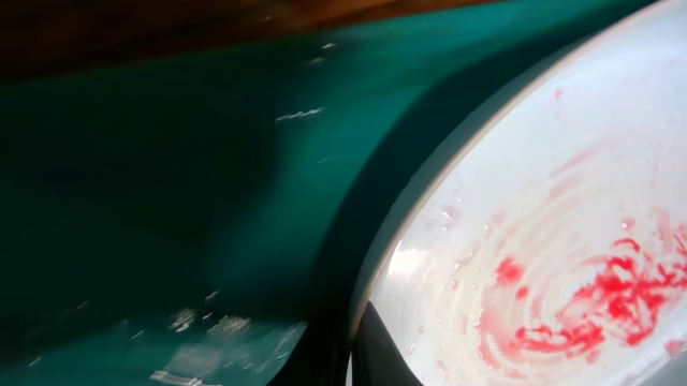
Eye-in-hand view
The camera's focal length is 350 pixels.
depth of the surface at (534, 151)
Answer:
about 3.8 in
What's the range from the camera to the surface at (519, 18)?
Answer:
about 3.4 in
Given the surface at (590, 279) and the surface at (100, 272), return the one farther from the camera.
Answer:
the surface at (590, 279)
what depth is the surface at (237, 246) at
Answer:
about 3.2 in
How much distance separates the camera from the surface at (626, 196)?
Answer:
about 4.4 in
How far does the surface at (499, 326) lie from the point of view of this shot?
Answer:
about 4.6 in
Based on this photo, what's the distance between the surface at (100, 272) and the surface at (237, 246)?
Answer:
about 1.1 in
